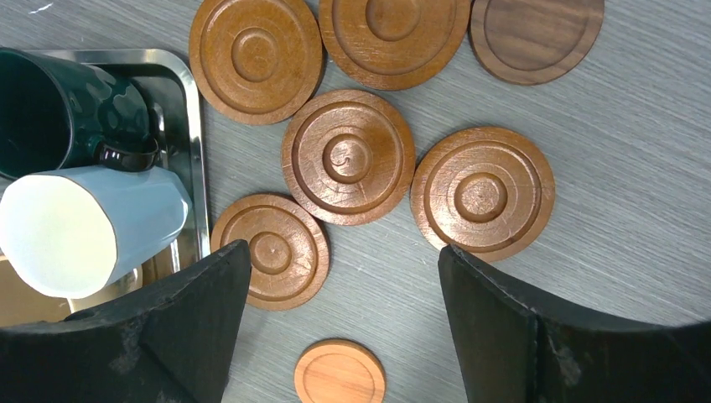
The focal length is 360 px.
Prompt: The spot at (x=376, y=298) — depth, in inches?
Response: about 13.0 inches

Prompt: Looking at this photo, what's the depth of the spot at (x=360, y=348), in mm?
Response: about 339 millimetres

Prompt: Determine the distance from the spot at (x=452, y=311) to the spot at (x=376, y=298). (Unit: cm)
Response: about 20.6 centimetres

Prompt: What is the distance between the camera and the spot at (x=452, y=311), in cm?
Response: about 12.9 centimetres

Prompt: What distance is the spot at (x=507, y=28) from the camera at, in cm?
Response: about 25.8 centimetres

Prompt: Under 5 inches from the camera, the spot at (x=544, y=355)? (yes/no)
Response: yes

